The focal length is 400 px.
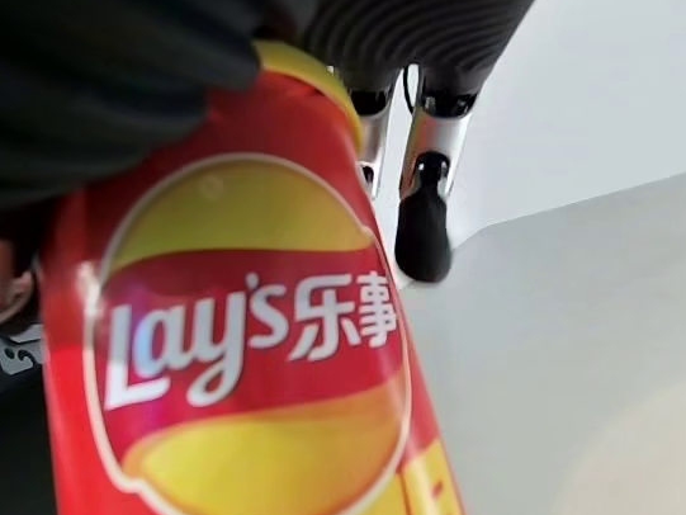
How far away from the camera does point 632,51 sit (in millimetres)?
602

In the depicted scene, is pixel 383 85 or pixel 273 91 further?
pixel 383 85

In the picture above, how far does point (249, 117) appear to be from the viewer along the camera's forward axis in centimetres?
6.7

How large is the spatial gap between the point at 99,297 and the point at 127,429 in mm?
20

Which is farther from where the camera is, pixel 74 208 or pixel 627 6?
pixel 627 6

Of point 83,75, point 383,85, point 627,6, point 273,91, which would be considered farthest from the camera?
point 627,6

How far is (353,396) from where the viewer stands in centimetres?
6.2

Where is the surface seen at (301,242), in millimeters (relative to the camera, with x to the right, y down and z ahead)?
(-7, -2, 65)

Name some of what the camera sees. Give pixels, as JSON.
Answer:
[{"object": "can", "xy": [245, 364]}]

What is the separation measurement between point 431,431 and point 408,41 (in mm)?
74

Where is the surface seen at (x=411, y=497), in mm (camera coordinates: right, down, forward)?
(11, 37, 61)

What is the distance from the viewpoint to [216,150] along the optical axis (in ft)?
0.209

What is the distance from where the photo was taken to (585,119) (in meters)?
0.668

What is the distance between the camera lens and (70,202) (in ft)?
0.202

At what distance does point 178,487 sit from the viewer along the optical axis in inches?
2.07

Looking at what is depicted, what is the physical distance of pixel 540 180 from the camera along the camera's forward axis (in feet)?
2.434

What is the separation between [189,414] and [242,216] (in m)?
0.030

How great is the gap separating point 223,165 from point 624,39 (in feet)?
2.437
